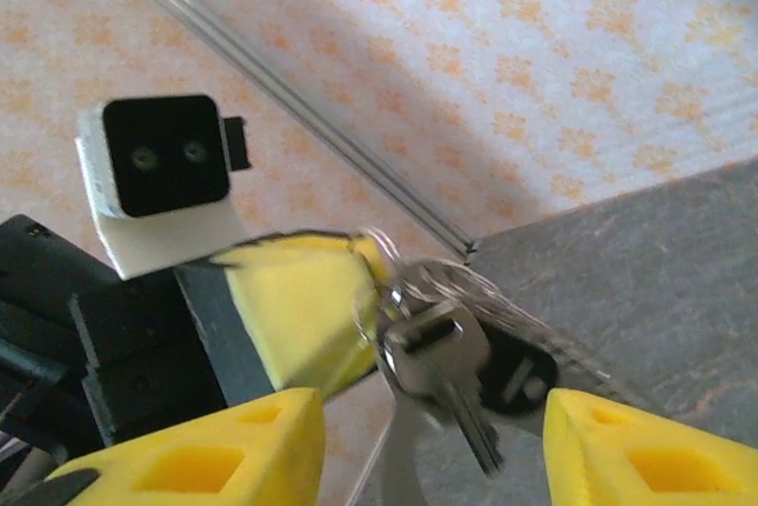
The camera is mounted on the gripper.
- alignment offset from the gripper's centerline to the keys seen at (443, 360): 0.002 m to the right, 0.020 m down
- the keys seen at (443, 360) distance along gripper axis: 0.036 m
